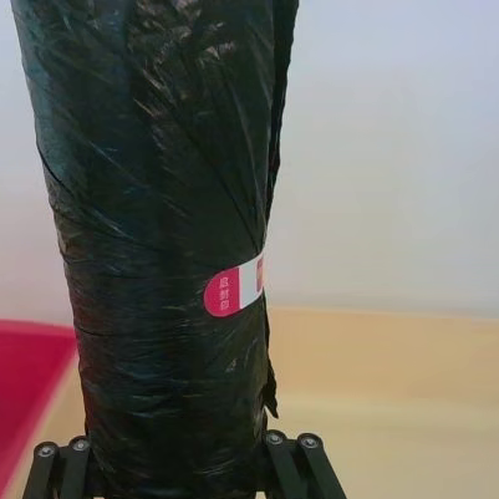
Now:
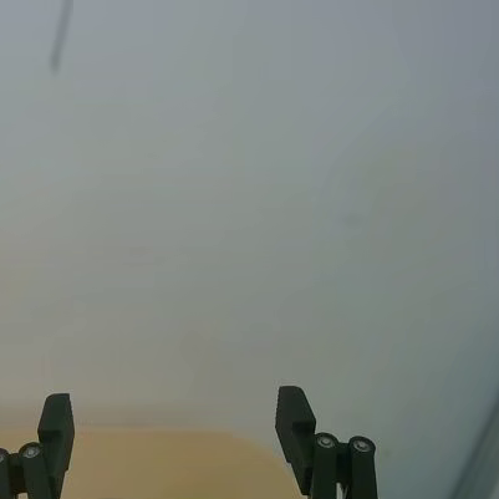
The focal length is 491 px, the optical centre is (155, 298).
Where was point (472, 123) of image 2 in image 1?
out of view
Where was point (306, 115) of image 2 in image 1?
out of view
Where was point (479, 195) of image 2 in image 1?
out of view
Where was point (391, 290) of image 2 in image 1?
out of view
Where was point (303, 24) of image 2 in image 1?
out of view
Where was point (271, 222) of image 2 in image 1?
out of view
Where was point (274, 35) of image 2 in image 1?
out of view
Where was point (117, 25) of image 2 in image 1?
out of view
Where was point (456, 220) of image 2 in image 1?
out of view
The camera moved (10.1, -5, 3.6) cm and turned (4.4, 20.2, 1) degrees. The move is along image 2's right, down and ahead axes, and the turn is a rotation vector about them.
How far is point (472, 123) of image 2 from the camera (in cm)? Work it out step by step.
Match in image 1: out of view, so can't triangulate
Depth ≈ 33.6 cm
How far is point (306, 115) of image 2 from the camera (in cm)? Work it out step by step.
Match in image 1: out of view, so can't triangulate
Depth ≈ 31.8 cm
